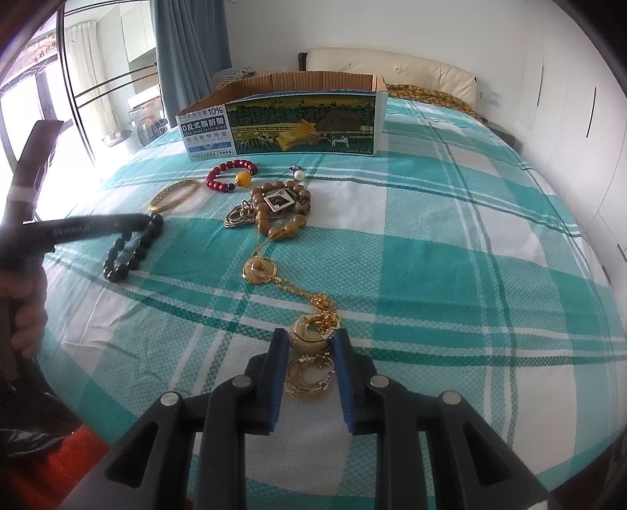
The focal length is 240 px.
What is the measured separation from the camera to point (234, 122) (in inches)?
10.06

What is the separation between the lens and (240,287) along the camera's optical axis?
15.4 cm

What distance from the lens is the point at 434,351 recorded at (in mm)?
116

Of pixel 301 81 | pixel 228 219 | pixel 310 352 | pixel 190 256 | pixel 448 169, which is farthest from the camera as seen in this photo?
pixel 301 81

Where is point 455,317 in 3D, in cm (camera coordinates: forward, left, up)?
(12.8, -9.1, -2.8)

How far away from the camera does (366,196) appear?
0.21 metres

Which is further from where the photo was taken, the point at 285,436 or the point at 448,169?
the point at 448,169

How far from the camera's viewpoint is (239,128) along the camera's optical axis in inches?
10.32

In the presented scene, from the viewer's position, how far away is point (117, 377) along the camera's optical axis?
110mm

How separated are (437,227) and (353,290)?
0.10m

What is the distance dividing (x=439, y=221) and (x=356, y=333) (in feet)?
0.43

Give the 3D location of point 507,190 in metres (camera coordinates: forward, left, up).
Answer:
(0.221, -0.258, 0.105)

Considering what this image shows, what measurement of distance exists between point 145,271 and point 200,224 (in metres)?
0.07

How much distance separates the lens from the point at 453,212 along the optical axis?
0.631ft

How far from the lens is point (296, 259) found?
0.544 ft

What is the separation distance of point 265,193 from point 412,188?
146 millimetres

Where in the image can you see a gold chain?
(290, 284)

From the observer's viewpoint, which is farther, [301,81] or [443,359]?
[301,81]
